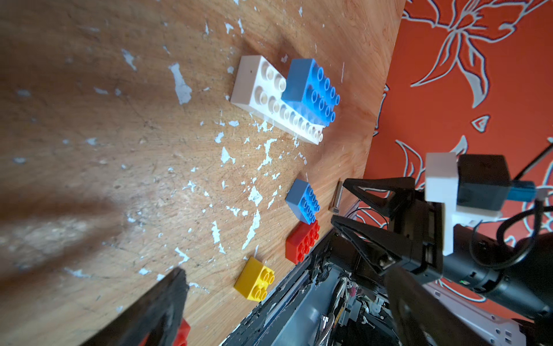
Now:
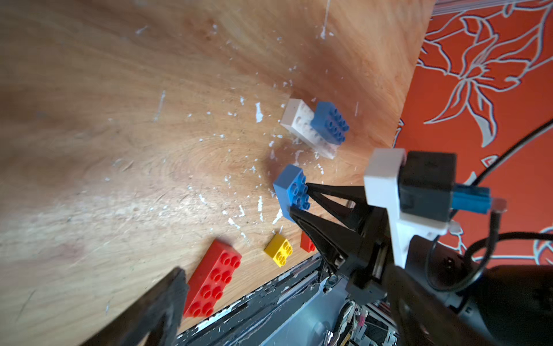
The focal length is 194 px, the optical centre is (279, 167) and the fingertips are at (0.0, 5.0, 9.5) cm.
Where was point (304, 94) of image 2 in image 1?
[267, 49]
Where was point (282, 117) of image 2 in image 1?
[232, 91]
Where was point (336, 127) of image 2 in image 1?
[324, 101]
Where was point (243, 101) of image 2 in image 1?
[133, 61]
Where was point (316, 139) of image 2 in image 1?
[293, 121]
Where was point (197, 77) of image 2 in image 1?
out of view
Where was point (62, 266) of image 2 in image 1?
out of view
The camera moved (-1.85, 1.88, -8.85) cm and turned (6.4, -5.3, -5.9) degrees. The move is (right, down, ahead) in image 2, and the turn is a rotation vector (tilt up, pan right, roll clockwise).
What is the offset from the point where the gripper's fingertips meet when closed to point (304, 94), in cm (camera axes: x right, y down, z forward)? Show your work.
Match in image 1: (267, 49)
Lens distortion: small
Corrected for the turn = (267, 49) rotated by (-6.4, 5.3, 5.9) degrees = (296, 77)
Shift in y = 77 − 94 = -17 px
Pixels from centre = 77 − 167 = -90 px
Depth = (focal length × move down − pixels from centre × move ahead) / shift = (194 × 1.88 − (-90) × (-8.85)) / (-17) = (364.72 − 796.5) / (-17) = -431.78 / (-17) = 25.4 cm
Right of the camera ≈ 3.3 cm
Down from the camera ≈ -8.9 cm
From the fingertips = (right, down, depth) − fingertips = (3.3, -8.9, 25.4) − (0.0, 5.0, 9.5) = (3.3, -13.9, 15.9) cm
Is that point where the fingertips would close? no
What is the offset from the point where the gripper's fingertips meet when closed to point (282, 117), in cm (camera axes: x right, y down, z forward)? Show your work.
Match in image 1: (232, 91)
Lens distortion: small
Corrected for the turn = (232, 91) rotated by (-6.4, 5.3, 5.9) degrees = (258, 113)
Shift in x = 258 − 282 = -24 px
Pixels from centre = 258 − 279 = -21 px
Depth = (focal length × move right − pixels from centre × move ahead) / shift = (194 × (-1.85) − (-21) × (-8.85)) / (-24) = (-358.9 − 185.85) / (-24) = -544.75 / (-24) = 22.7 cm
Right of the camera ≈ 0.4 cm
Down from the camera ≈ -5.5 cm
From the fingertips = (right, down, depth) − fingertips = (0.4, -5.5, 22.7) − (0.0, 5.0, 9.5) = (0.4, -10.5, 13.2) cm
Is that point where the fingertips would close? no
